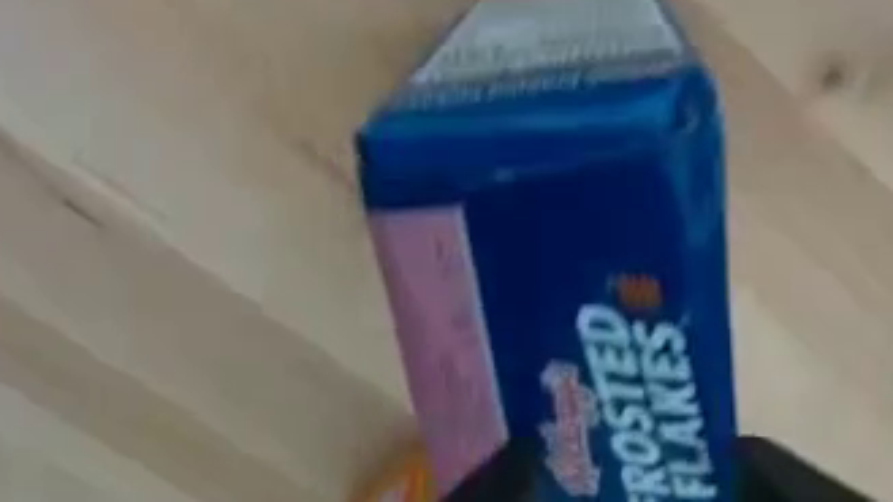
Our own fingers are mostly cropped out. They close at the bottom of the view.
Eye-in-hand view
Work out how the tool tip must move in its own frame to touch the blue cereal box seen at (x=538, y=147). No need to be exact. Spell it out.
Left one centimetre, up four centimetres, forward one centimetre

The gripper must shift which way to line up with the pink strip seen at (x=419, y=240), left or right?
Left

